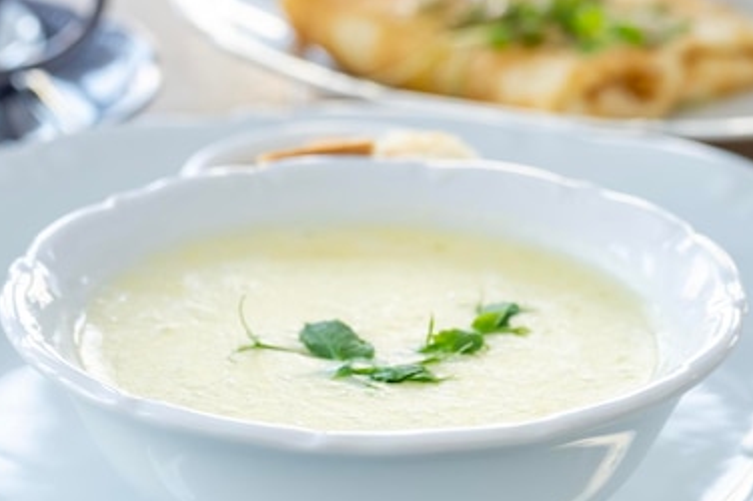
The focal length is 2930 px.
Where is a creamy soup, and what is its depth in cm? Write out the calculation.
Pixel: (387, 311)
Edges: (83, 323), (651, 335)
Apparent size = √((651 - 83)² + (335 - 323)²) = 568 px
Actual size ≈ 11.6 cm
Depth = focal length × actual size / apparent size = 2930 × 11.6 / 568 = 59.8 cm
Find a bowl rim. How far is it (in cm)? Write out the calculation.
Pixel: (375, 441)
Edges: (9, 339), (735, 339)
Apparent size = 735 - 9 = 726 px
Actual size ≈ 13.2 cm
Depth = focal length × actual size / apparent size = 2930 × 13.2 / 726 = 53.3 cm
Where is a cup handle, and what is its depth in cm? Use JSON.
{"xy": [73, 27], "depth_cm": 88.1}
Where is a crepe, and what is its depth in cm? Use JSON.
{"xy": [531, 29], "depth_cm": 86.5}
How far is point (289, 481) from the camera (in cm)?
52.7
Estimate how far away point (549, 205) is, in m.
0.642
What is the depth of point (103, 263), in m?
0.615
